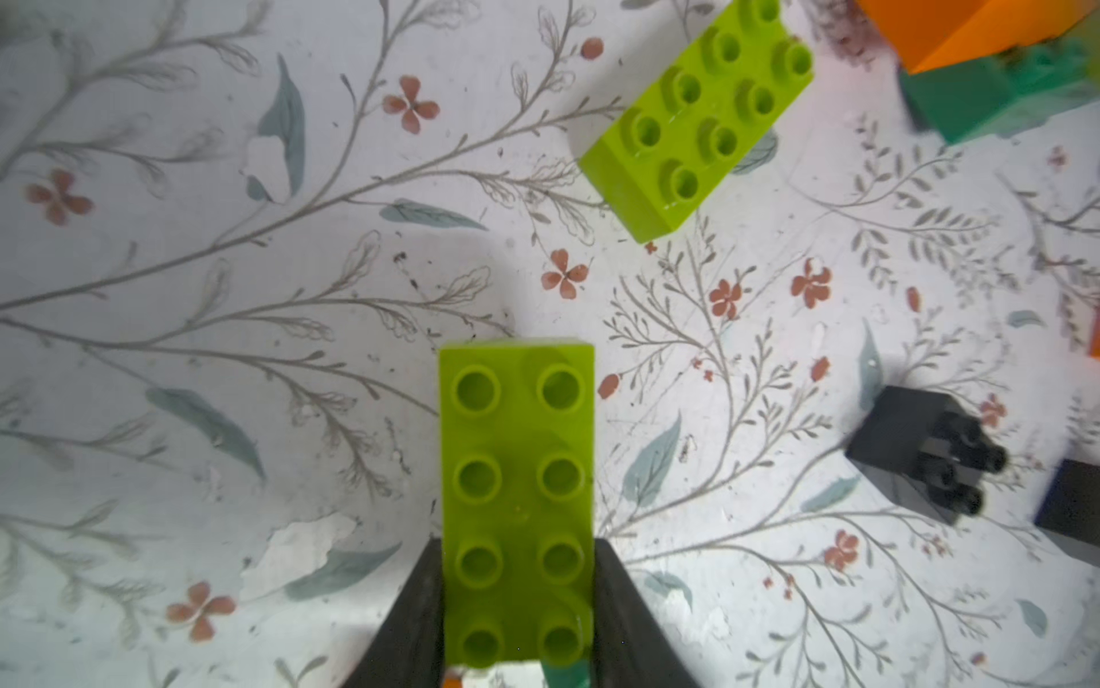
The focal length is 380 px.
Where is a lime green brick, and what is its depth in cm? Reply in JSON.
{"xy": [517, 409], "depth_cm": 7.3}
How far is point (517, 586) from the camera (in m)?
0.074
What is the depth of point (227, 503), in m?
0.099
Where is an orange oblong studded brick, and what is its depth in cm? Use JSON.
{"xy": [937, 32], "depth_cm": 10.6}
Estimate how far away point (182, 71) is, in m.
0.094
